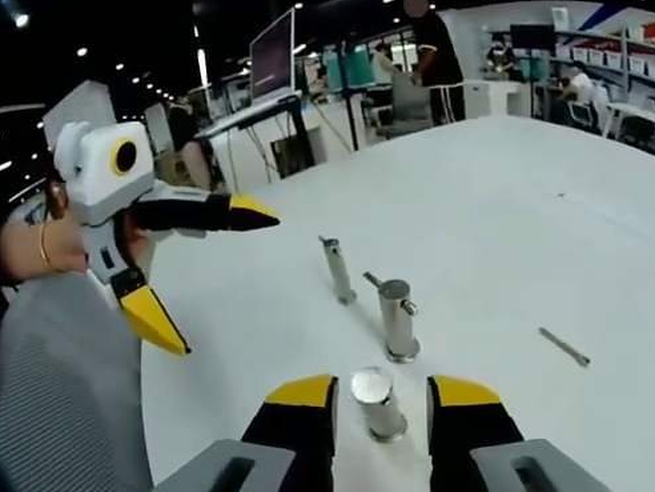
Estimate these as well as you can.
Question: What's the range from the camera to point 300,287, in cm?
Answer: 29.0 cm

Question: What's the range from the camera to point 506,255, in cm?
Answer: 24.5 cm

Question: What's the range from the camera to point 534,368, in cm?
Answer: 14.4 cm

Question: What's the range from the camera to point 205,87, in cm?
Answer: 410.3 cm

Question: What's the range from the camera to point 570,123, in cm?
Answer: 267.4 cm

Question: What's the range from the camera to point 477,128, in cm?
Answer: 67.9 cm

